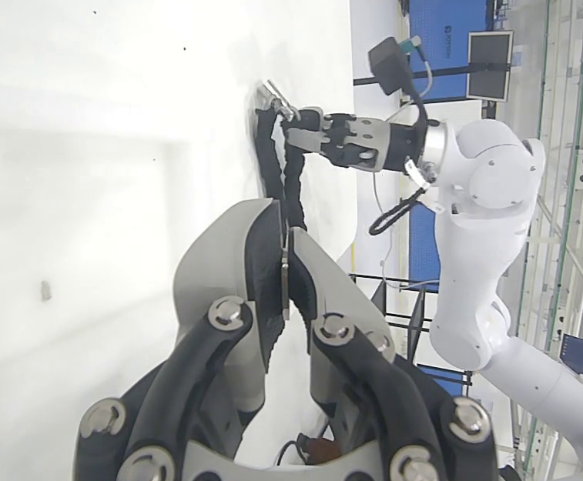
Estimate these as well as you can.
Question: Tell me how much more distant the blue panel at [452, 38] is than the surface at [225, 188].
Answer: roughly 136.1 inches

Question: What's the depth of the dark screen at [488, 65] in this frame?
Answer: roughly 89.4 inches

Question: Please report the distance between the lens and the surface at [39, 337].
Answer: roughly 8.6 inches

Question: Camera-to-key at [285, 286] range?
Answer: roughly 5.1 inches

Question: Find the distance between the surface at [92, 385] and the camera.
Answer: roughly 10.1 inches

Question: which is nearer, the surface at [428, 457] or the surface at [62, 469]
Answer: the surface at [428, 457]

